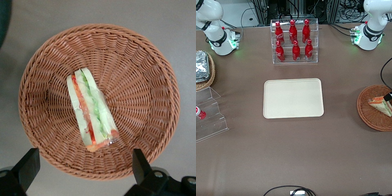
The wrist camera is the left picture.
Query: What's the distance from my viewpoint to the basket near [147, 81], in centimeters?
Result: The basket near [147, 81] sits about 31.4 cm away.
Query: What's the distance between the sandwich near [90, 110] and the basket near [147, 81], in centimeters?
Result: About 14.0 cm, straight-line.
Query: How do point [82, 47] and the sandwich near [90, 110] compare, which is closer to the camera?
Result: The sandwich near [90, 110], I think.
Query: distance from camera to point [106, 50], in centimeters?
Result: Its depth is about 30.9 cm.
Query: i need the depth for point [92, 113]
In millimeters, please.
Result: Somewhere near 241 mm.
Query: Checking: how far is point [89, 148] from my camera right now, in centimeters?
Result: Point [89, 148] sits about 22.0 cm away.
